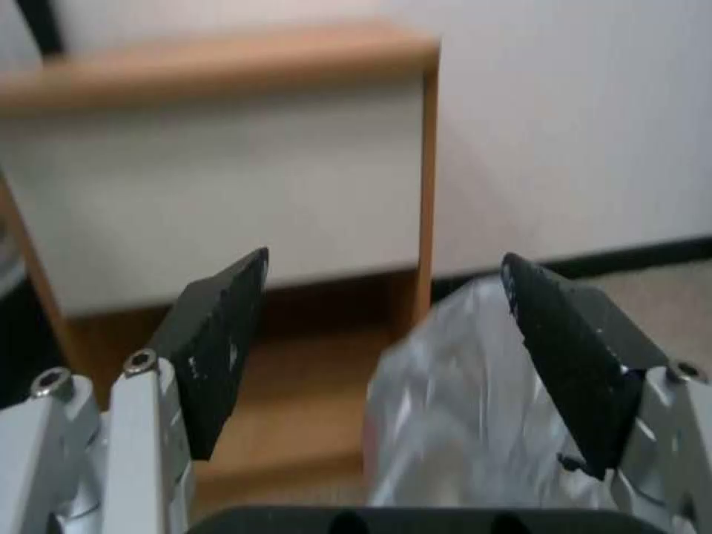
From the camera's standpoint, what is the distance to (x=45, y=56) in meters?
0.499

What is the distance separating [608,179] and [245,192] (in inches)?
29.17

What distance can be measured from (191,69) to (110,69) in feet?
0.253

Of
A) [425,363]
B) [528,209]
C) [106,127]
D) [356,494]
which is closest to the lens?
[425,363]

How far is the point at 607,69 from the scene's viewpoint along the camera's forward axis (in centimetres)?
64.1

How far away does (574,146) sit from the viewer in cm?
69.1

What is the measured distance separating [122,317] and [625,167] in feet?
2.984

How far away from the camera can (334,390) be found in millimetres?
555

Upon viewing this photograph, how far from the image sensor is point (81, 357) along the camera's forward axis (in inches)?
14.64

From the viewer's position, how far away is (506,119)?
0.656m

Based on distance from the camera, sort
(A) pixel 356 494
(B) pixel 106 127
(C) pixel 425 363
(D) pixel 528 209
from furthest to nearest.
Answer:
(D) pixel 528 209 > (A) pixel 356 494 > (B) pixel 106 127 > (C) pixel 425 363

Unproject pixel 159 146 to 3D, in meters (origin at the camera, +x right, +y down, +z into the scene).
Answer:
(-0.164, -0.074, 0.296)

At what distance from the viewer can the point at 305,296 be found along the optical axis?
72.6 cm

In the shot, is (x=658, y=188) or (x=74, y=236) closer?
(x=74, y=236)

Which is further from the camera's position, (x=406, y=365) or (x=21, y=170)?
(x=21, y=170)

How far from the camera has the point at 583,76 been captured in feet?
2.104

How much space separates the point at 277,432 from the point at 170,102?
358 millimetres

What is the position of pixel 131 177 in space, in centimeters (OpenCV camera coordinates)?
(-19.2, -5.6, 30.3)

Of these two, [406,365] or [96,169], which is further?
[96,169]

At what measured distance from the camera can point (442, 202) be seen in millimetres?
707

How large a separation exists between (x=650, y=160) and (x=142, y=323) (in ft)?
3.127

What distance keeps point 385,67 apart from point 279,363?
428 mm

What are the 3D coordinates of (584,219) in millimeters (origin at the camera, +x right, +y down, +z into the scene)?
(484, -72, 757)
